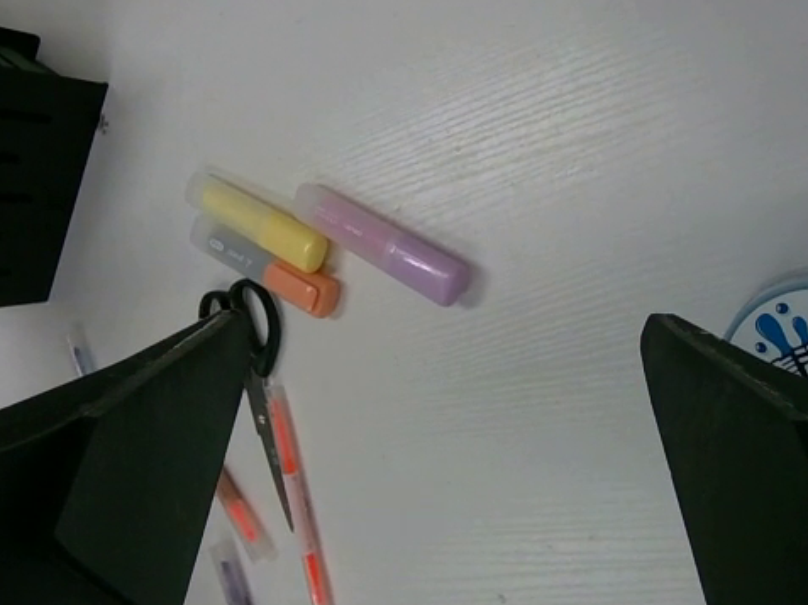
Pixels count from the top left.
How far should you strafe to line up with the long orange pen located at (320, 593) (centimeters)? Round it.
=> left 7 centimeters
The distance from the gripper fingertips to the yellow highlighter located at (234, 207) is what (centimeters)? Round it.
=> 29 centimeters
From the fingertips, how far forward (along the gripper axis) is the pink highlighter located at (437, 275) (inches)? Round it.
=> 5 inches
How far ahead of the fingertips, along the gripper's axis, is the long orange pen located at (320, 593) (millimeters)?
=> 15 millimeters
